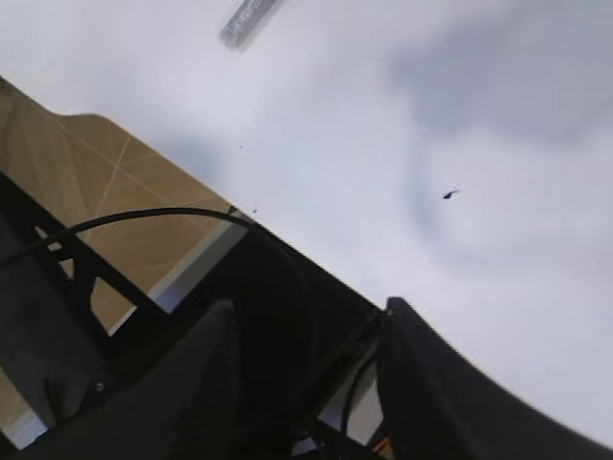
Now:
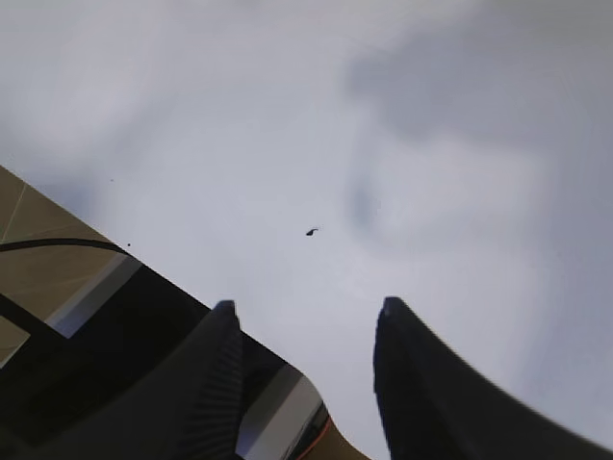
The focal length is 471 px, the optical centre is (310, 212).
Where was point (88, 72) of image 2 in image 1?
[217, 37]
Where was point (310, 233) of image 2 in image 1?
[447, 196]
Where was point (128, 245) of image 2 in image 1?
[254, 212]
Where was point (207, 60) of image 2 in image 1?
[341, 17]
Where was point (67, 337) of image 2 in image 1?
[168, 312]
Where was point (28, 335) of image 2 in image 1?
[135, 307]
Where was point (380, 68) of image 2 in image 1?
[536, 15]
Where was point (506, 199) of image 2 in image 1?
out of view
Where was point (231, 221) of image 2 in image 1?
[360, 185]
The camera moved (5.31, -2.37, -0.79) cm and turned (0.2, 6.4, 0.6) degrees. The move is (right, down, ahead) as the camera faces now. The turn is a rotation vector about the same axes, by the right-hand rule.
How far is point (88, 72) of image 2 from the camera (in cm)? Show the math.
Match in image 1: (217, 37)
Lens distortion: small
With the camera's turn undone = (217, 37) rotated by (-0.2, -6.4, -0.6) degrees = (159, 35)
Shift in x = 159 - 88 = 71 px
Pixels from centre = 159 - 310 = -151 px
Depth = (focal length * move right - pixels from centre * move ahead) / shift = (471 * 5.31 - (-151) * (-0.79)) / 71 = (2501.01 - 119.29) / 71 = 2381.72 / 71 = 33.5 cm
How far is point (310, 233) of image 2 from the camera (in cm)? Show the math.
Match in image 1: (447, 196)
Lens distortion: small
With the camera's turn undone = (447, 196) rotated by (-0.2, -6.4, -0.6) degrees = (391, 197)
Shift in x = 391 - 310 = 81 px
Pixels from centre = 391 - 310 = 81 px
Depth = (focal length * move right - pixels from centre * move ahead) / shift = (471 * 5.31 - 81 * (-0.79)) / 81 = (2501.01 - (-63.99)) / 81 = 2565 / 81 = 31.7 cm
